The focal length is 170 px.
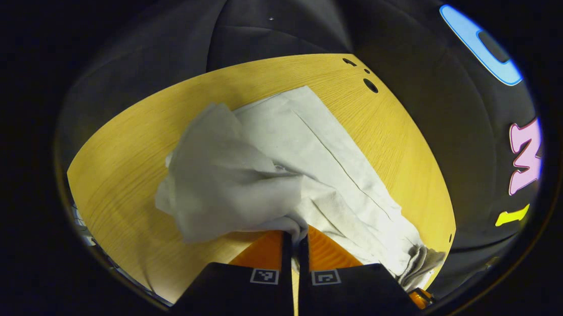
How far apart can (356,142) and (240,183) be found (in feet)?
0.555

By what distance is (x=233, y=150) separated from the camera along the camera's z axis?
146 millimetres

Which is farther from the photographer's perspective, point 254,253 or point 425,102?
point 425,102

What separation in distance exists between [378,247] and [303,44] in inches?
20.26

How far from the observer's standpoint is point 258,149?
15.8 centimetres

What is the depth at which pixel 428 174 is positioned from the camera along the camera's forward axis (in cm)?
29.8

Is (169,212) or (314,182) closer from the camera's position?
(169,212)

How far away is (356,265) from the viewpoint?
0.067 m

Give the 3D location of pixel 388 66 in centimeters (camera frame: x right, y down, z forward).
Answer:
(27.5, -27.8, 29.2)

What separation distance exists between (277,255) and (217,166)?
96mm

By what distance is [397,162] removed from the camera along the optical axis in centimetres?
24.3

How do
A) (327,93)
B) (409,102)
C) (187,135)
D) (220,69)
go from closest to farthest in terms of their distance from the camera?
(187,135) → (220,69) → (327,93) → (409,102)

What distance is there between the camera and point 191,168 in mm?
127

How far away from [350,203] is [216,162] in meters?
0.150

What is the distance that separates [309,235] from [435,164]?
539 millimetres

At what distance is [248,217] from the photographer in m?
0.129

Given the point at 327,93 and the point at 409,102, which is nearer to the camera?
the point at 327,93

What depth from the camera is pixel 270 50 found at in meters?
0.333

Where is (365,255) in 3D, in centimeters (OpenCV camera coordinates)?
(9.6, 13.4, 14.0)

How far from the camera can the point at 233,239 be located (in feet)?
0.405

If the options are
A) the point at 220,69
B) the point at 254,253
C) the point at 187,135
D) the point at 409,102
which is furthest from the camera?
the point at 409,102

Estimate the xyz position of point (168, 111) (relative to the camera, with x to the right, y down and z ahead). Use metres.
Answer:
(-0.122, -0.055, 0.135)

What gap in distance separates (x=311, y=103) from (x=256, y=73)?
91mm
